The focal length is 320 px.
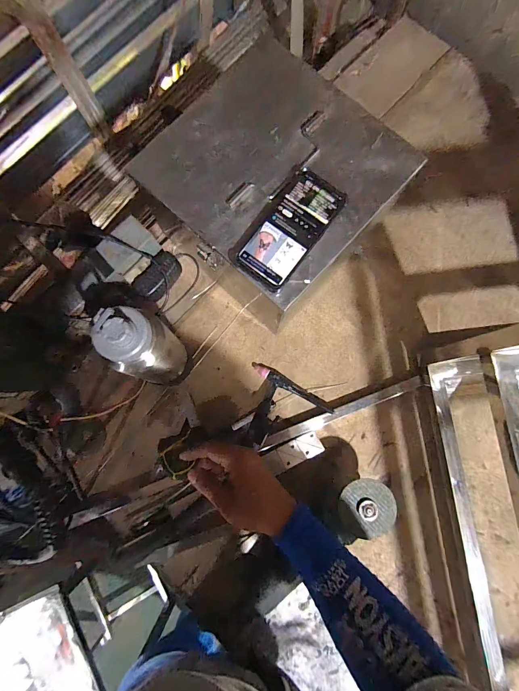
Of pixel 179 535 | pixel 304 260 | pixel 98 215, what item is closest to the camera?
pixel 304 260

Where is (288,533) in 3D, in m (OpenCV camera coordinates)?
(0.035, 0.226, 0.388)

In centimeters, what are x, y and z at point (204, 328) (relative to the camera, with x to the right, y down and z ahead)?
(-11.1, -3.3, 64.3)

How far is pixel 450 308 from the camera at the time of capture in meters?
0.628

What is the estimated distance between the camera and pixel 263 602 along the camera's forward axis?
1.664 feet

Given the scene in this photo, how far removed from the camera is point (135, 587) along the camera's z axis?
1.206 meters

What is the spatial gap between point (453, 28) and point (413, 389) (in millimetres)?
1354

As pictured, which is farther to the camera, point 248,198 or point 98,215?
point 98,215

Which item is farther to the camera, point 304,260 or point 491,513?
point 491,513

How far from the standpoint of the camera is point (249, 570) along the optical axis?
0.558 metres

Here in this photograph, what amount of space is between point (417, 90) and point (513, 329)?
634 mm

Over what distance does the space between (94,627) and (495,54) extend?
237.3 cm

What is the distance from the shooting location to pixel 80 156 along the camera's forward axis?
96.9cm

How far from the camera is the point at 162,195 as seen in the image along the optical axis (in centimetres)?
44.7

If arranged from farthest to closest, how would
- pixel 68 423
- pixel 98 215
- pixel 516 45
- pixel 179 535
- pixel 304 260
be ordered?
pixel 516 45, pixel 98 215, pixel 68 423, pixel 179 535, pixel 304 260

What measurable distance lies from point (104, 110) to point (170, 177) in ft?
2.556

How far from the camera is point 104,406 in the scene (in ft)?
2.013

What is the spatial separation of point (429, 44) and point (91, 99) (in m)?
0.901

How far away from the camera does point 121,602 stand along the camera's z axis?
1.173 metres

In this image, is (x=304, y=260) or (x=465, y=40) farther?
(x=465, y=40)

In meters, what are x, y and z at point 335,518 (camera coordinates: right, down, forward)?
(0.133, 0.304, 0.566)

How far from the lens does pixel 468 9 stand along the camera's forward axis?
1063mm

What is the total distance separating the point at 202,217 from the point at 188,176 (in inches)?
2.61
